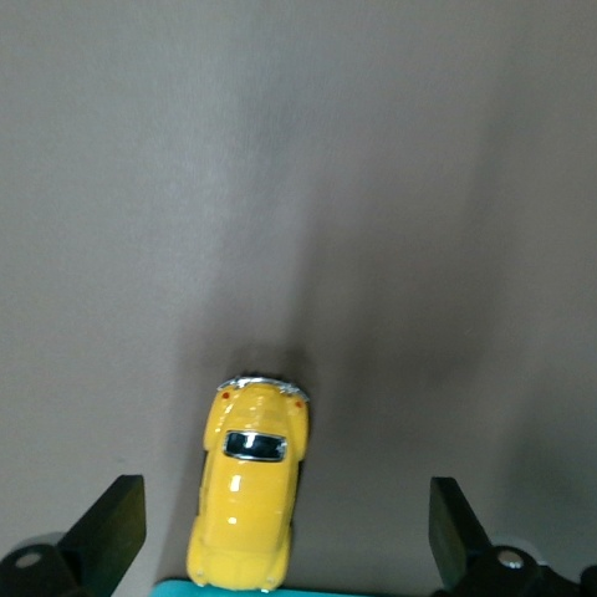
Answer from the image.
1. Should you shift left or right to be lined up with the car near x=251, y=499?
left
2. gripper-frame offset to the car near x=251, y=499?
left 1.8 centimetres, then down 2.2 centimetres, then forward 3.3 centimetres
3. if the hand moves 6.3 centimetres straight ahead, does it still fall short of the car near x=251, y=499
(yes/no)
no
